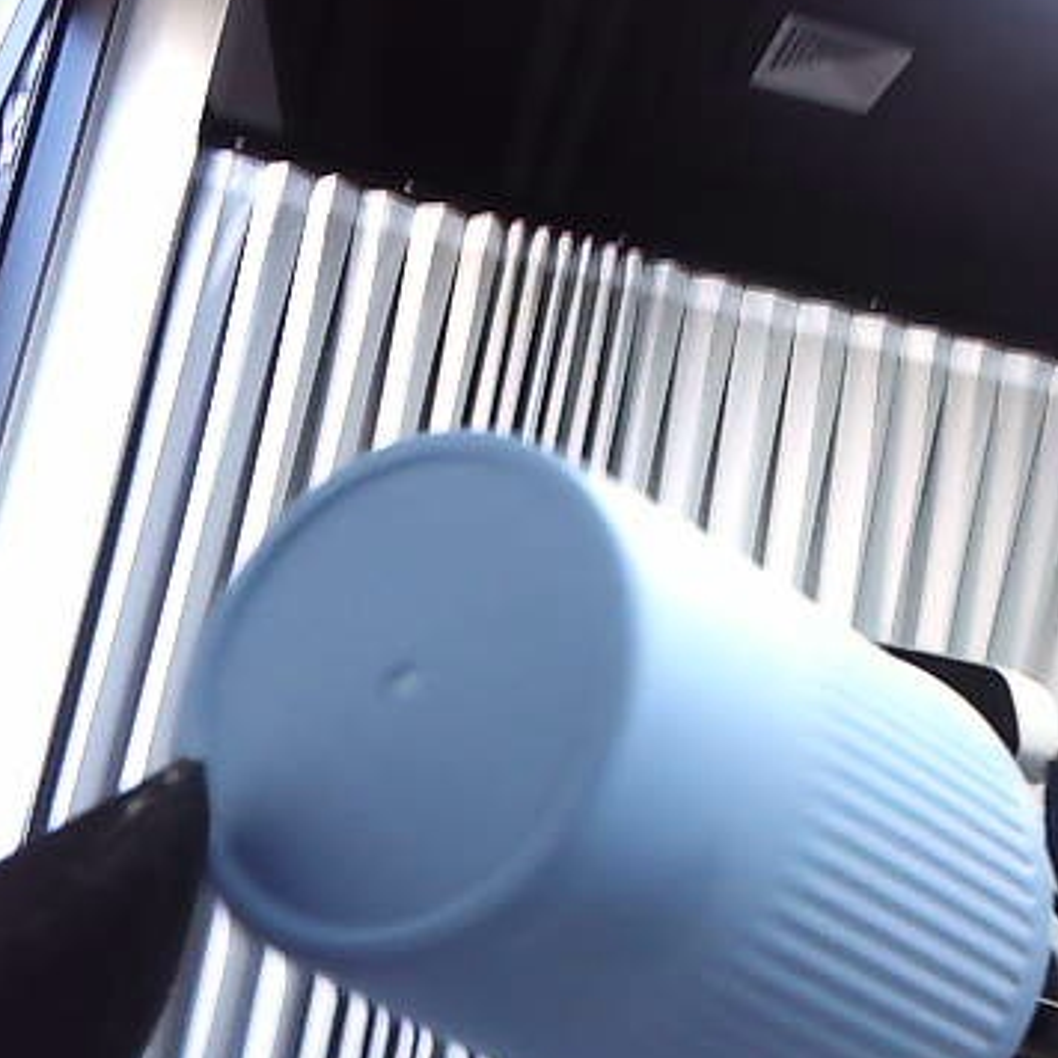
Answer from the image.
open gripper how much for the pale ribbed cup at (637,818), in inches? Number only. -> 2.1
Depth reading at the pale ribbed cup at (637,818), in inches? Number only. -> 4.6
Tell me the actual length of the pale ribbed cup at (637,818). Measure in inches. Number only. -> 3.7
